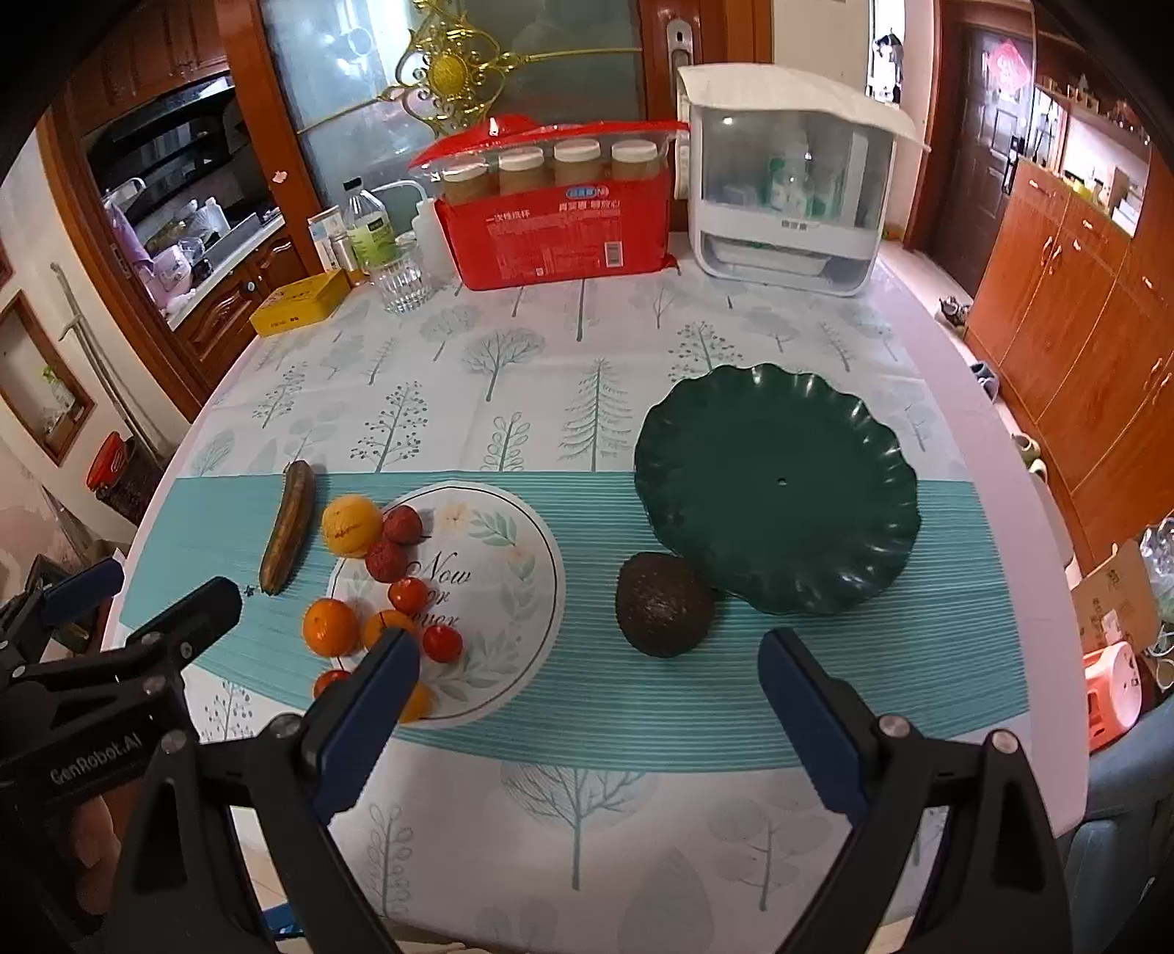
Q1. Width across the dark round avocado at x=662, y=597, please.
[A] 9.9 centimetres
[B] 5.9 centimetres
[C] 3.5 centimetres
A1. [B] 5.9 centimetres

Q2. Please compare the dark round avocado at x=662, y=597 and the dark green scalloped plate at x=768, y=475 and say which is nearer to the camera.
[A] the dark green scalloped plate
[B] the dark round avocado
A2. [B] the dark round avocado

